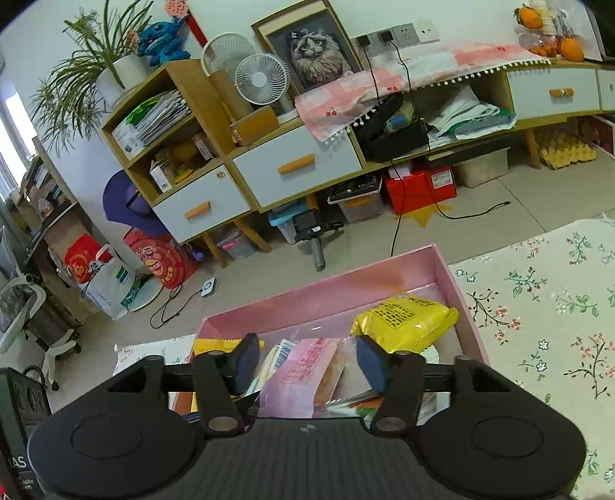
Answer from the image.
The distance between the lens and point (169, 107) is 70.4 centimeters.
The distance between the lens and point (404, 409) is 6.1 centimeters.
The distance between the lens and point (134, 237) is 112.6 centimeters.
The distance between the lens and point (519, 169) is 78.4 centimeters.
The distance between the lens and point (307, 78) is 84.8 centimeters.
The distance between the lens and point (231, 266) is 115.4 centimeters.
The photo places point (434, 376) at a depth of 7.9 centimeters.
